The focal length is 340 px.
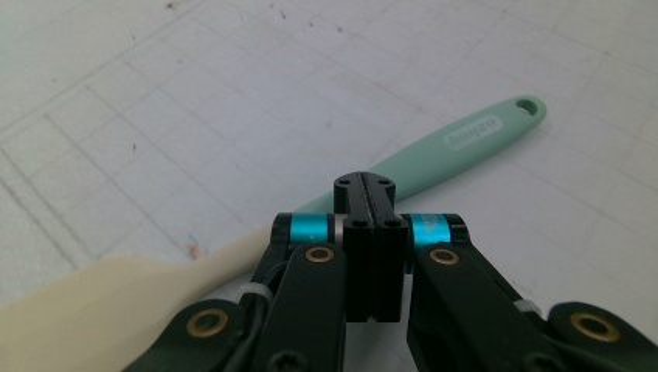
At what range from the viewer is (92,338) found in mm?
83

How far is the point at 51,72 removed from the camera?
0.496 ft

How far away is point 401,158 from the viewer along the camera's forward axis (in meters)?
0.111

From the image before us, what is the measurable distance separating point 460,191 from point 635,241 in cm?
5.7

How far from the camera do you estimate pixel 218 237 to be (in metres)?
0.112

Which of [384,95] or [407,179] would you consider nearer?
[407,179]

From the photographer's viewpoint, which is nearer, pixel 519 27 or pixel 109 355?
pixel 109 355

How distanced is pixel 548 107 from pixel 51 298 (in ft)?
0.609

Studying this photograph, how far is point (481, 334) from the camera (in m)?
0.049

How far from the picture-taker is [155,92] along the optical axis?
0.473 feet

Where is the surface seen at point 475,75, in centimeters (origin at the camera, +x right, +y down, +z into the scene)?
(6.3, -4.8, 14.5)

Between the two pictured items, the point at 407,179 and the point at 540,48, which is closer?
the point at 407,179

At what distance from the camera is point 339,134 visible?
5.18 inches

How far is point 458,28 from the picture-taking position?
0.525ft

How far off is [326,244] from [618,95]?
146 mm

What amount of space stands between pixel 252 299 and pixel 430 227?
0.044 meters

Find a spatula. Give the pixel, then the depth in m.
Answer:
[433, 152], 0.120 m

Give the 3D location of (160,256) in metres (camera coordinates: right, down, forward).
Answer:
(-0.055, 0.023, 0.109)
